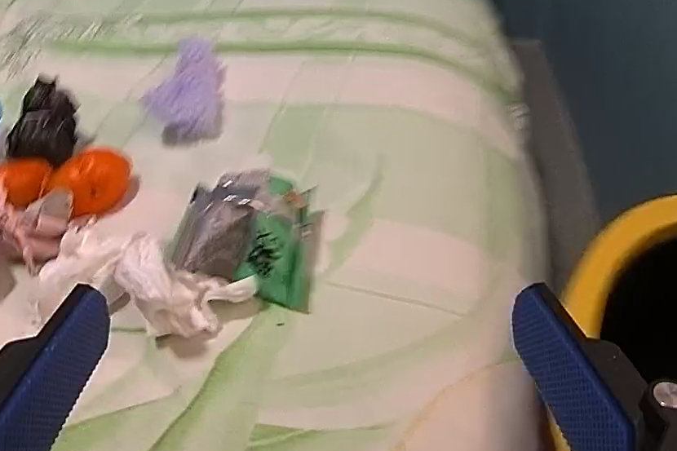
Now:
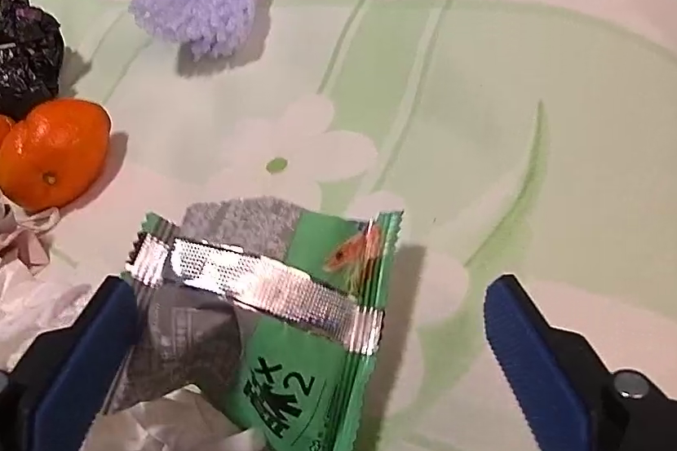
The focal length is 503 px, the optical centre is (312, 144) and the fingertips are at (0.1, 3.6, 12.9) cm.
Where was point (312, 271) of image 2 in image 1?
[279, 200]
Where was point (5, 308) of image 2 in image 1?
[83, 252]
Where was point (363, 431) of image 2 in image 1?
[304, 282]
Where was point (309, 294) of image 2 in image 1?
[280, 206]
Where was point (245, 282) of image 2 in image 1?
[252, 197]
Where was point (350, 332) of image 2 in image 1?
[297, 224]
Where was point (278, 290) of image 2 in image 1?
[267, 203]
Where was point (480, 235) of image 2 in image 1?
[351, 204]
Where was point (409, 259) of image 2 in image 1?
[318, 216]
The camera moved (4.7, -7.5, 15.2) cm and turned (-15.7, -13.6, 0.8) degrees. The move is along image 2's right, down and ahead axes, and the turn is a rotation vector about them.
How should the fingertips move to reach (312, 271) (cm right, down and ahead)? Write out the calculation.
Same point in image 1: (279, 200)
Lens distortion: small
Without the rotation = (279, 200) rotated by (15.7, 13.6, -0.8) degrees = (400, 60)
Shift in y = 60 - 271 = -211 px
Pixels from centre = 60 - 144 = -84 px
Depth = (focal length · move down - pixels from centre · move ahead) / shift = (503 · (-7.5) - (-84) · 15.2) / (-211) = (-3772.5 - (-1276.8)) / (-211) = -2495.7 / (-211) = 11.8 cm
Right of the camera = (x - centre x) · depth / focal length = (312 - 312) · 11.8 / 503 = 0.0 cm
Down from the camera = (y - centre y) · depth / focal length = (271 - 144) · 11.8 / 503 = 3.0 cm
Offset = (right, down, depth) - fingertips = (0.0, 3.0, 11.8) - (0.1, 3.6, 12.9) = (-0.1, -0.6, -1.1) cm
Is that point where the fingertips would close? yes
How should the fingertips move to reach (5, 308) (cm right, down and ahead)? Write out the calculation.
Same point in image 1: (83, 252)
Lens distortion: too large to triangulate
Depth by eye ≈ 15.3 cm
Right of the camera ≈ -11.3 cm
Down from the camera ≈ 6.1 cm
Offset = (right, down, depth) - fingertips = (-11.3, 6.1, 15.3) - (0.1, 3.6, 12.9) = (-11.4, 2.5, 2.4) cm
Is that point where the fingertips would close? no
